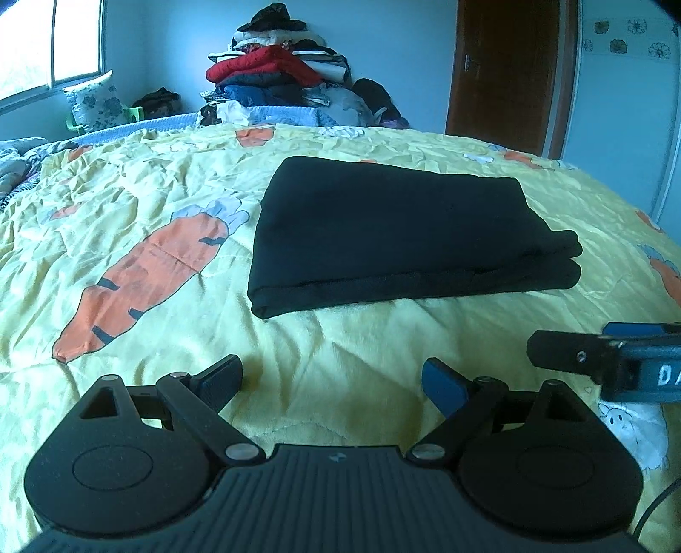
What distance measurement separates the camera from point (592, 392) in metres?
0.136

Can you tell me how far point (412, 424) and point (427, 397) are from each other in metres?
0.018

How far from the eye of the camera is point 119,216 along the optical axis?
0.286 m

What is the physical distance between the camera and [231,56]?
5.361 ft

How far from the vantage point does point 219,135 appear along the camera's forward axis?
1.930ft

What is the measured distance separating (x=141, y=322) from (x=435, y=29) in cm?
261.0

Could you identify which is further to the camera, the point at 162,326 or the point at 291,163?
the point at 291,163

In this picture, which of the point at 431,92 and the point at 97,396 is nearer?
the point at 97,396

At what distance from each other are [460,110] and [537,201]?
2.143 metres

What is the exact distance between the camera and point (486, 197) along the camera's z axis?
282 millimetres

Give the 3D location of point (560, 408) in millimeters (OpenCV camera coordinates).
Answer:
(68, 38, 74)

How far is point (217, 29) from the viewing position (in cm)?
179.5

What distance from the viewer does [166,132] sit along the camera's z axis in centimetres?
65.6

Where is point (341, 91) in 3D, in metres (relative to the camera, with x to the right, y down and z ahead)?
(0.023, -1.272, 1.796)

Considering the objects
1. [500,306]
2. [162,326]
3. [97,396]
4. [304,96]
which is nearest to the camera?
[97,396]

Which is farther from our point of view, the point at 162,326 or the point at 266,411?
the point at 162,326

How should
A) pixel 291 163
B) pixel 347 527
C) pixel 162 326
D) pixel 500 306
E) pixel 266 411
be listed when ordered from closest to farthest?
1. pixel 347 527
2. pixel 266 411
3. pixel 162 326
4. pixel 500 306
5. pixel 291 163

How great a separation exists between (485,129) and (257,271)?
2528 mm

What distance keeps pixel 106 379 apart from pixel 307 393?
3.59 inches

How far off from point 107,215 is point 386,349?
32.9 centimetres

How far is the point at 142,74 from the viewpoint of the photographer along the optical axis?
1923mm

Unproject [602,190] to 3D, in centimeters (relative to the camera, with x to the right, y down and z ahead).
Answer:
(56.4, -20.2, 47.5)

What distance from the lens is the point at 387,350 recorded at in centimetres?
16.8
